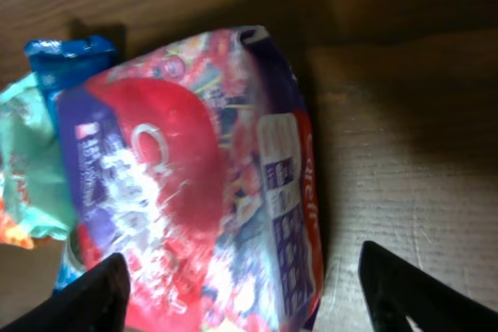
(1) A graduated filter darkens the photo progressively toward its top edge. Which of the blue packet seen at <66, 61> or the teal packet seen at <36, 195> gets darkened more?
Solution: the blue packet
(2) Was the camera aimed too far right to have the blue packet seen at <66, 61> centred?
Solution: yes
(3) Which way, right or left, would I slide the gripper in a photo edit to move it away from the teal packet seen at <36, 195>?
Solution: right
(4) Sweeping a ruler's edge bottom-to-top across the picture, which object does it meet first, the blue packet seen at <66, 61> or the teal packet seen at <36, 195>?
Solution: the teal packet
